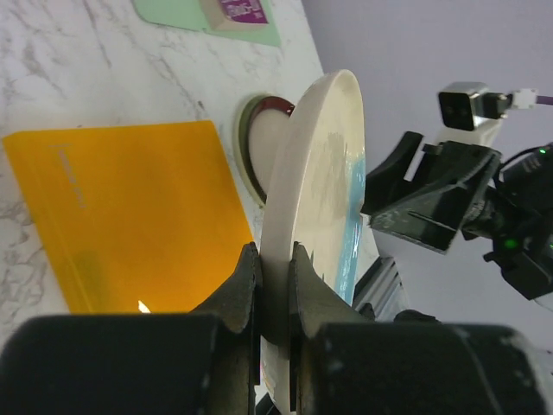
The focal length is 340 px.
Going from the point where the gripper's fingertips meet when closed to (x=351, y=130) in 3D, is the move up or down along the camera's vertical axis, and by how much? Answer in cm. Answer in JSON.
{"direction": "up", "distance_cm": 7.2}

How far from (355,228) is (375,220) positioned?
0.72 inches

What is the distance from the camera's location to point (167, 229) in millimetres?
363

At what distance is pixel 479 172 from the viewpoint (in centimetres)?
29.2

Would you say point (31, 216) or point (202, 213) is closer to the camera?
point (31, 216)

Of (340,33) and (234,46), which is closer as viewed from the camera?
(234,46)

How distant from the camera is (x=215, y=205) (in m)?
0.430

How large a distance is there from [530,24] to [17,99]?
783 millimetres

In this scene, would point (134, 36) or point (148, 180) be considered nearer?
point (148, 180)

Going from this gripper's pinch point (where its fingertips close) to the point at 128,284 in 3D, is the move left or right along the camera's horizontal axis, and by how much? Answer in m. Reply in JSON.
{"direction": "left", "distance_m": 0.141}

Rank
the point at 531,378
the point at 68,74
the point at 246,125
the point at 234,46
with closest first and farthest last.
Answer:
the point at 531,378, the point at 68,74, the point at 246,125, the point at 234,46

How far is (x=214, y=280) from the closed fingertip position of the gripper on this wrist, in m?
0.276

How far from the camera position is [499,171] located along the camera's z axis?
1.145 feet

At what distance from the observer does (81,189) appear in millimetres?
290

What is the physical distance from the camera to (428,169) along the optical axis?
357 millimetres

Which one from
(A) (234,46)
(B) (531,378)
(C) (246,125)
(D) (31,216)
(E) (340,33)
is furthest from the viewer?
(E) (340,33)

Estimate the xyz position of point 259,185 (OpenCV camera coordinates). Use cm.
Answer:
(-3.2, -3.4, 50.0)

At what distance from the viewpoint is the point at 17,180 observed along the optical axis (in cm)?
26.8

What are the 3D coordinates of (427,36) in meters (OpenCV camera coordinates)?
(0.301, -0.355, 0.693)

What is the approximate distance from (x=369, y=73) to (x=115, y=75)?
0.588 metres

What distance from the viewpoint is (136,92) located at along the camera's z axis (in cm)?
37.2

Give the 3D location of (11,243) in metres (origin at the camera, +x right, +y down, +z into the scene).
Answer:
(-0.210, 0.027, 0.260)

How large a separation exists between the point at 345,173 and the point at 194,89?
0.933 feet

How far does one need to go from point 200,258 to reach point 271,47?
418 mm

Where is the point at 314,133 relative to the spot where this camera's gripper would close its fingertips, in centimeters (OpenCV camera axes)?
(1.4, -4.7, -1.9)

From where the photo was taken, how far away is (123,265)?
0.312m

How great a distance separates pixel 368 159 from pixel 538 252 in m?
0.520
